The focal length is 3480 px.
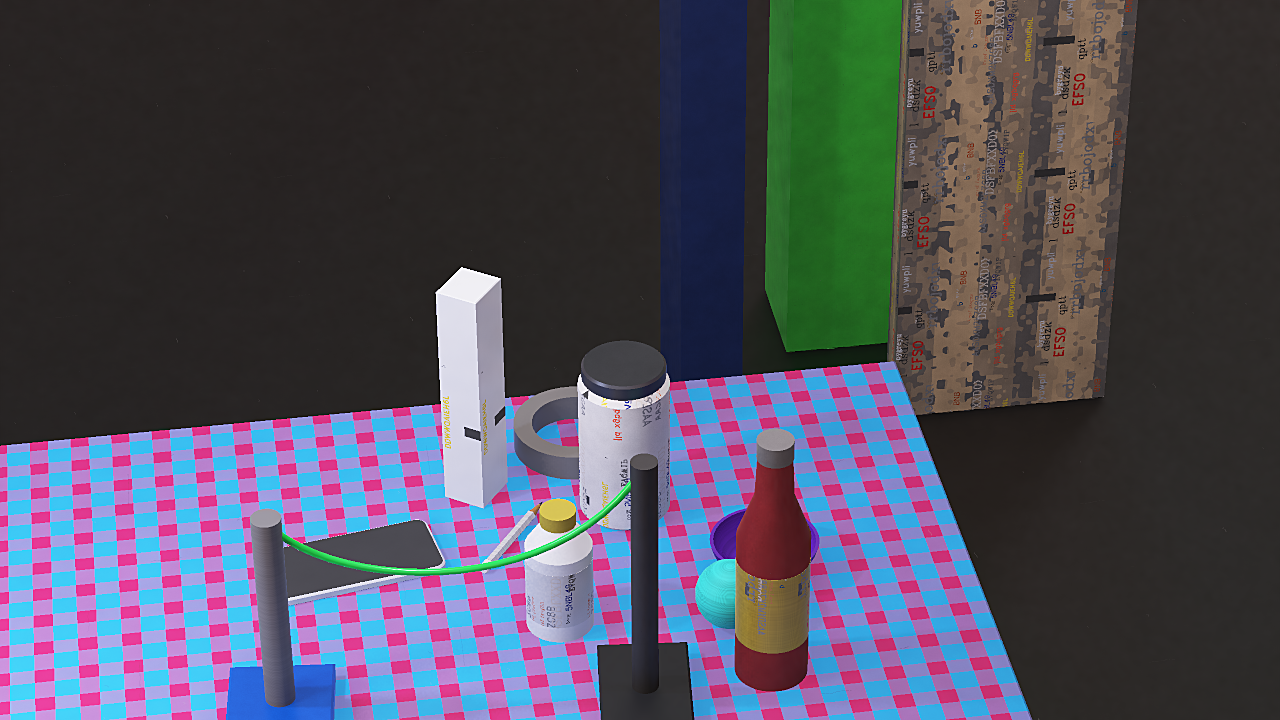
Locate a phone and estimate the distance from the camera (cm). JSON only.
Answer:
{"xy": [364, 548], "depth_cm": 297.8}

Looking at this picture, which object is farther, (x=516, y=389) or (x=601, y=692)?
(x=516, y=389)

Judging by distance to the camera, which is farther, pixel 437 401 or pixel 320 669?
pixel 437 401

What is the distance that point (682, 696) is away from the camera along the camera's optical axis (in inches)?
110.38

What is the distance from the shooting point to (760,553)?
275.4cm

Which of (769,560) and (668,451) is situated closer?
(769,560)

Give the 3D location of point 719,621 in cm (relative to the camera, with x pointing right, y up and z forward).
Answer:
(6.6, -21.6, 287.3)

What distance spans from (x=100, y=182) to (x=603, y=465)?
228.3 centimetres

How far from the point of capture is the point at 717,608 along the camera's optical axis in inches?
112.79

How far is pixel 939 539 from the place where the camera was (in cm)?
299.7

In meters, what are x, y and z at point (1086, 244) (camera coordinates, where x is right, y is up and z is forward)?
(0.575, 0.149, 4.480)

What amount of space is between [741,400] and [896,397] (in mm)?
141

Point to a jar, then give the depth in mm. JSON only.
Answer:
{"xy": [621, 425], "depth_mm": 2939}

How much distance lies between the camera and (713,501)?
3.044 meters

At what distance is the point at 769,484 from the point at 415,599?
14.51 inches

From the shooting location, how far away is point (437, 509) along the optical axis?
303.6 centimetres

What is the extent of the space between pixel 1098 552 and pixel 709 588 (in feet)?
5.161

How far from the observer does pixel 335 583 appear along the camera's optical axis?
2938 millimetres

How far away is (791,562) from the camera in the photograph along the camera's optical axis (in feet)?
9.054
